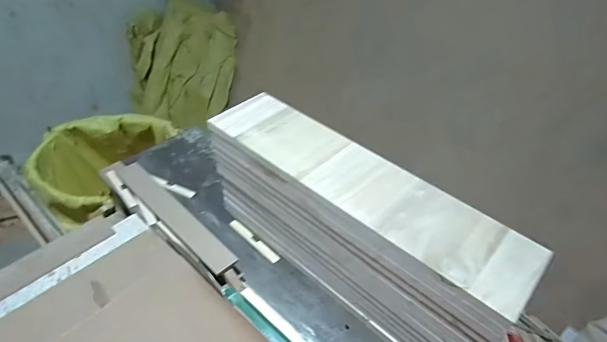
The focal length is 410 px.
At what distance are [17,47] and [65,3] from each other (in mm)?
317

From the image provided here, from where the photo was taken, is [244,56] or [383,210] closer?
[383,210]

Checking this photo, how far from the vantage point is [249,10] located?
2.086 m

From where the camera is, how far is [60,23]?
6.798 feet

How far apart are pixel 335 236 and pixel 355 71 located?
1.388 metres

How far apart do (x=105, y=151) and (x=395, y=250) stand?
114.9 cm

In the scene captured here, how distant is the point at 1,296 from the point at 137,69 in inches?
62.59

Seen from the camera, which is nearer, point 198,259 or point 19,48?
point 198,259

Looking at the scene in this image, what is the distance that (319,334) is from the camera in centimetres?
69.7

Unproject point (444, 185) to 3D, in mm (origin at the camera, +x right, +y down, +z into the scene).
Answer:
(645, 68, 1871)

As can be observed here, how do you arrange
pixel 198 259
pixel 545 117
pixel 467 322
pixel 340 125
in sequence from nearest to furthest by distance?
pixel 467 322 → pixel 198 259 → pixel 545 117 → pixel 340 125

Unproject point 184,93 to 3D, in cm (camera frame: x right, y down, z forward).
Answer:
(-64.4, -41.6, 221.2)

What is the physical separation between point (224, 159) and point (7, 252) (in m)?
1.702

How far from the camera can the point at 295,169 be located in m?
0.650

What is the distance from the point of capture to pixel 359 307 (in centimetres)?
70.5

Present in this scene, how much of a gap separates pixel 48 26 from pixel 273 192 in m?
1.953

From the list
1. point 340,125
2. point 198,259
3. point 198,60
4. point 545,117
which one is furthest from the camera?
point 198,60

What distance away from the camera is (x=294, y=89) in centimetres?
191.8

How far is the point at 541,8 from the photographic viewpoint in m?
1.602

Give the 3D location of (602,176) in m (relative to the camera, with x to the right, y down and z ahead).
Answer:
(1.215, 0.022, 1.660)

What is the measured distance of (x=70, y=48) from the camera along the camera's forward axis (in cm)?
217.0

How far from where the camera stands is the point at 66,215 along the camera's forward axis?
1079 millimetres

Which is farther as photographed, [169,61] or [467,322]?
[169,61]
